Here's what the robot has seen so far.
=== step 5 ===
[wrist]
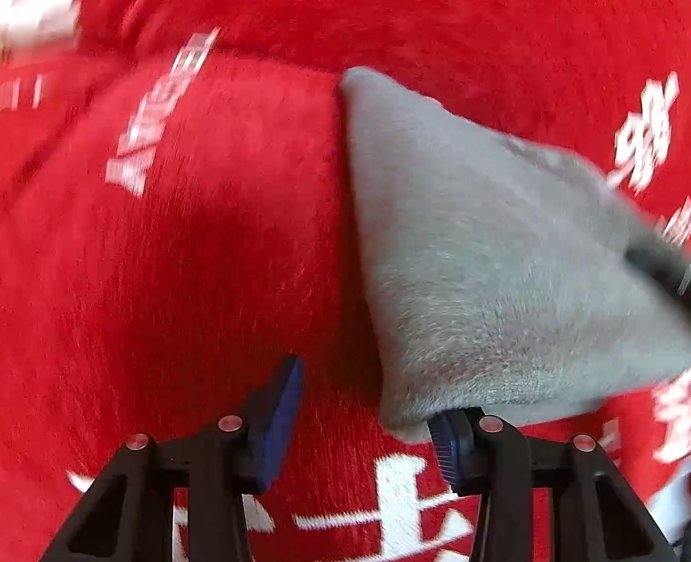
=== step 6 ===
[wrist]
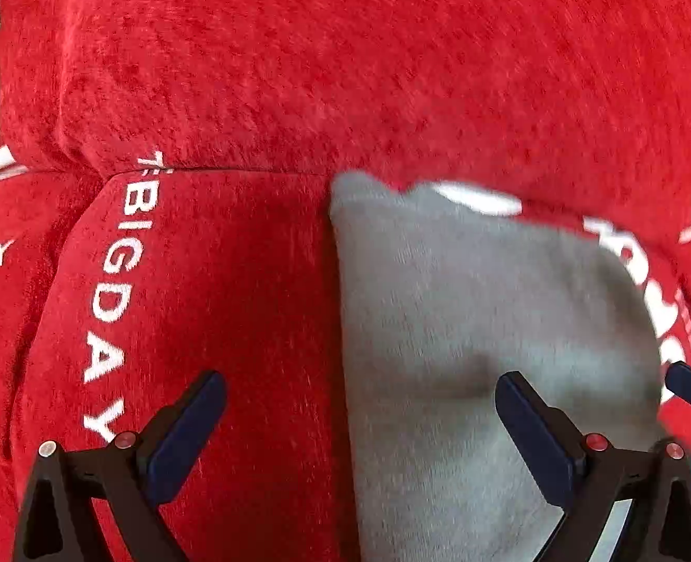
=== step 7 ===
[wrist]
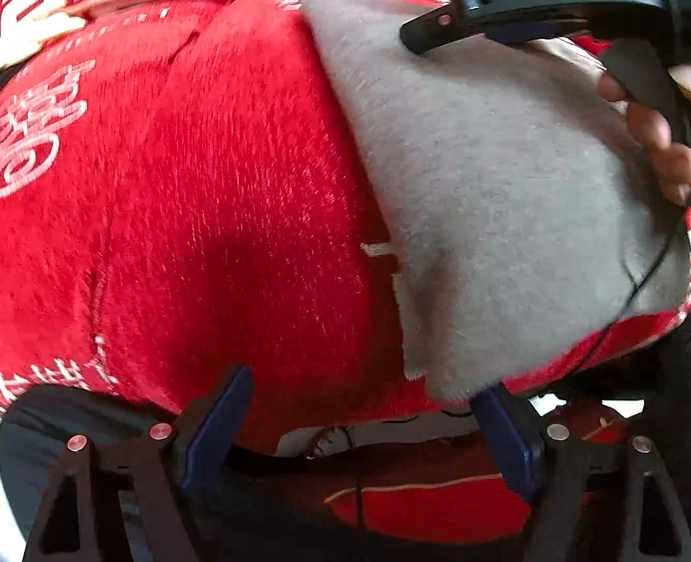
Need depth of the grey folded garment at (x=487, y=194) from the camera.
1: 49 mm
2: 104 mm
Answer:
2
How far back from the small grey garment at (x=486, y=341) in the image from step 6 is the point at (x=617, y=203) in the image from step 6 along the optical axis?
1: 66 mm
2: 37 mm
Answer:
1
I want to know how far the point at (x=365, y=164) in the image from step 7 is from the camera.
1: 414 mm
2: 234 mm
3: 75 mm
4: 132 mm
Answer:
4
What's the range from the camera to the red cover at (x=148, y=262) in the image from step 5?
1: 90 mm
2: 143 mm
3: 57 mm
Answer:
2
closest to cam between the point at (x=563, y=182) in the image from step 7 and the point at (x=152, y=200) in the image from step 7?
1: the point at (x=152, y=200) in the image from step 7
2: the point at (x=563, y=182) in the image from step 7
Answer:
2
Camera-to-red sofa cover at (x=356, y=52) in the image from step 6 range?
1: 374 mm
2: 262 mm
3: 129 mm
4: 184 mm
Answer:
3
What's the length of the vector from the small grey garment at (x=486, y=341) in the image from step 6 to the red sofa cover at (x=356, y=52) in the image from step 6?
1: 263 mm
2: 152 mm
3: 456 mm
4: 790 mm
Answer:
2
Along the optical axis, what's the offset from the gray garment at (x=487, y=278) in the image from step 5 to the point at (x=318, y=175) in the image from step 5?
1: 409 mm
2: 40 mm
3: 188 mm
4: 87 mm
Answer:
4
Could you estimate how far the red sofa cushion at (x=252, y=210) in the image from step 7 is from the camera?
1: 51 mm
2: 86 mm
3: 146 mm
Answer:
3
